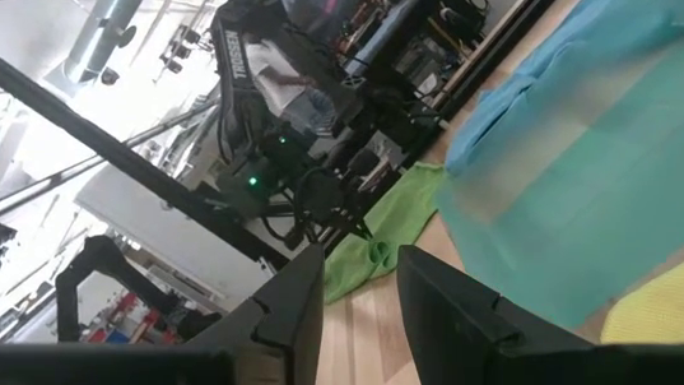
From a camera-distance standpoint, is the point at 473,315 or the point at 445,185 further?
the point at 445,185

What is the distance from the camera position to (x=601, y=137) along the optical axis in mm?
379

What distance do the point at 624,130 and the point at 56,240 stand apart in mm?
5141

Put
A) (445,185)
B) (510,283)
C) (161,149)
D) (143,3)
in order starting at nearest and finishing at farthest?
(510,283), (445,185), (143,3), (161,149)

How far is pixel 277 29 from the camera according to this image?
0.684m

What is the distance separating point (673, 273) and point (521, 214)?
7.09 inches

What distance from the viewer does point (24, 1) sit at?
123.61 inches

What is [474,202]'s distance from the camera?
493 mm

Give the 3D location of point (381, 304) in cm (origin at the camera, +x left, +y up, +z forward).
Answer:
(-4.9, -14.1, 52.7)

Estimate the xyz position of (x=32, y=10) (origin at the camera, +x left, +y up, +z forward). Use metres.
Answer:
(2.550, 1.494, 3.240)

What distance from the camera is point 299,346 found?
66 millimetres

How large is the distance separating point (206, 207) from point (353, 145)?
47.4cm

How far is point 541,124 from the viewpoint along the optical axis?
1.549 feet

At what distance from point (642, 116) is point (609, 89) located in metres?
0.069

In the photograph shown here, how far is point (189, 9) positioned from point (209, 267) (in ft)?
8.862

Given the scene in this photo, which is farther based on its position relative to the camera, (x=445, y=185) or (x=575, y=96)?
(x=445, y=185)

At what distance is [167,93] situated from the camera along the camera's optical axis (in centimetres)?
439.7

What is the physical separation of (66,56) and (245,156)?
434.1 centimetres

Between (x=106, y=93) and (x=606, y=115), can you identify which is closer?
(x=606, y=115)

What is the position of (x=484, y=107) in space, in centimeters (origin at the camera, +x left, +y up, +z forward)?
(-18.4, 11.0, 54.4)

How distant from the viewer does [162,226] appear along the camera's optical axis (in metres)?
4.020

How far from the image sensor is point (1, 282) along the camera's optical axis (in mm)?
4111

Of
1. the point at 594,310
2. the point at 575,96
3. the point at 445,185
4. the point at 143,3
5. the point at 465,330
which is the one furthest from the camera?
the point at 143,3
